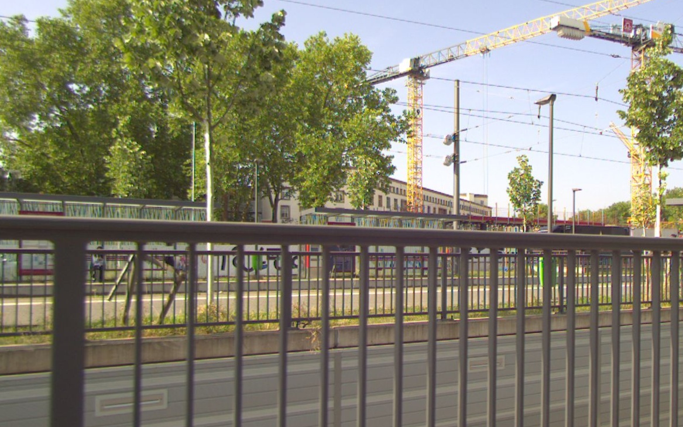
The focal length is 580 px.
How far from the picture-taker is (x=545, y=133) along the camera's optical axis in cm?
1313

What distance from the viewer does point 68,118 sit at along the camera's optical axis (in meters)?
54.4

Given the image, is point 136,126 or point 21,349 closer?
point 21,349

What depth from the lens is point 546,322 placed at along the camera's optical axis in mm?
9336

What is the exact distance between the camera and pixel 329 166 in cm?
4043

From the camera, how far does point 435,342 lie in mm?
8425

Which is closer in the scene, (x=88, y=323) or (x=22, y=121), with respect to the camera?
(x=88, y=323)

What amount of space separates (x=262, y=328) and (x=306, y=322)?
0.70m

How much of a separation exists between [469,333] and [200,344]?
3964 mm

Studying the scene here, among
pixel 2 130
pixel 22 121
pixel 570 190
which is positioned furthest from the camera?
pixel 2 130

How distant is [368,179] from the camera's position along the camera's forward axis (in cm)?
2682

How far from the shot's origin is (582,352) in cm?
955

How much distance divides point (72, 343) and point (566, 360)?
7421 mm

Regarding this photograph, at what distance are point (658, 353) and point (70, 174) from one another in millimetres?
47742

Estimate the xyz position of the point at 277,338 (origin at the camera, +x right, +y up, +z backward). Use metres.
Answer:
(-0.80, -1.54, -7.46)

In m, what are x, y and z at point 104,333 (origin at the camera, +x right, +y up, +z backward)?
(-2.84, -1.41, -7.30)

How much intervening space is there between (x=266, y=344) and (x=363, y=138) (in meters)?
33.4

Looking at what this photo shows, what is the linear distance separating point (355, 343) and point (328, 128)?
115 feet

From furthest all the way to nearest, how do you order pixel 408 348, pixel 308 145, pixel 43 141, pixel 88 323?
1. pixel 43 141
2. pixel 308 145
3. pixel 408 348
4. pixel 88 323

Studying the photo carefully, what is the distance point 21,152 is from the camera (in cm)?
4569

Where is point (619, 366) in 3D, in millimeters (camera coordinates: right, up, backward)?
(5105, -2700, -9971)

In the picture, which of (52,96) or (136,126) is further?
(136,126)

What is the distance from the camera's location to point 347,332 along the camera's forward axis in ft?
25.8
